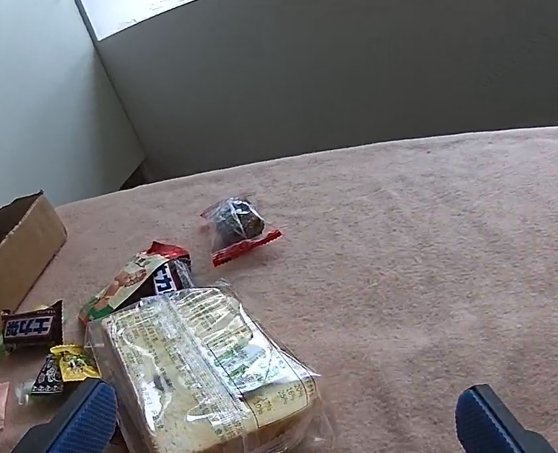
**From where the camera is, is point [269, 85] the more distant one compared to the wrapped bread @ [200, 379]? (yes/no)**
yes

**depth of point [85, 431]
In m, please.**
roughly 0.083 metres

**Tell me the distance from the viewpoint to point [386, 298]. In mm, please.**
roughly 240 millimetres

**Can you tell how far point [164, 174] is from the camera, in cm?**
roughly 98.5 centimetres

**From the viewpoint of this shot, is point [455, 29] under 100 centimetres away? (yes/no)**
yes

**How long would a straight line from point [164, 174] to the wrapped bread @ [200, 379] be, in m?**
roughly 0.881 metres

